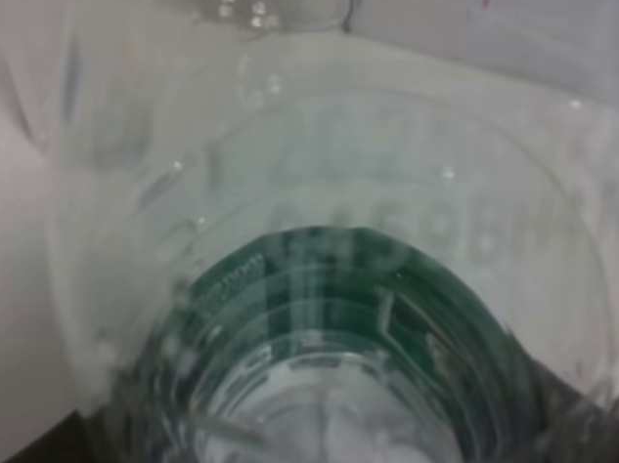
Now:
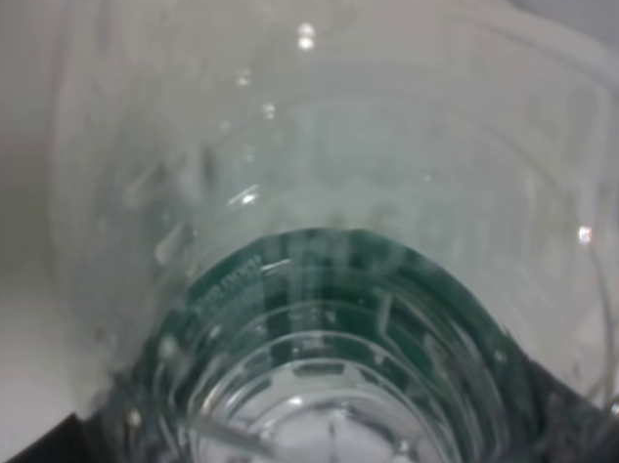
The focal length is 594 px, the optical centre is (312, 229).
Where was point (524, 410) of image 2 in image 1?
on the gripper
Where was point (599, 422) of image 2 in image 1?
on the gripper
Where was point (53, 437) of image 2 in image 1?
on the gripper
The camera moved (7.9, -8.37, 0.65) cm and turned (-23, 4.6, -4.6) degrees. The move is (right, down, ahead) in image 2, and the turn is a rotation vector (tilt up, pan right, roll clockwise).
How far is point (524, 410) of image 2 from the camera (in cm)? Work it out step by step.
Match in image 1: it moves with the camera, so can't triangulate
Depth ≈ 11.3 cm
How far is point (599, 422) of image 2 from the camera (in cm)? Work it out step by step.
Match in image 1: it moves with the camera, so can't triangulate
Depth ≈ 9.0 cm
